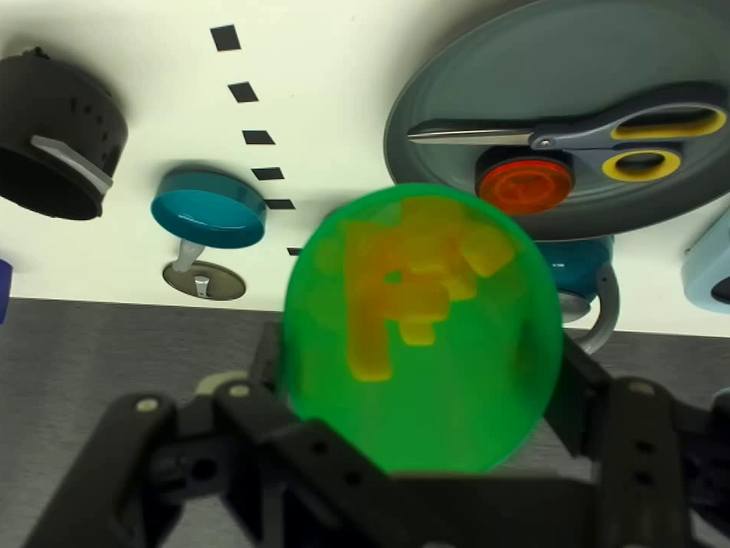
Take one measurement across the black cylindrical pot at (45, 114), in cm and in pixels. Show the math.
Physical size: about 12.1 cm
Edges: (14, 203), (60, 61)
Size in the image = sqrt((60 - 14)^2 + (203 - 61)^2) = 149 px
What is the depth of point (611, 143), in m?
0.386
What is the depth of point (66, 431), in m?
1.096
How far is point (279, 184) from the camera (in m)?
0.520
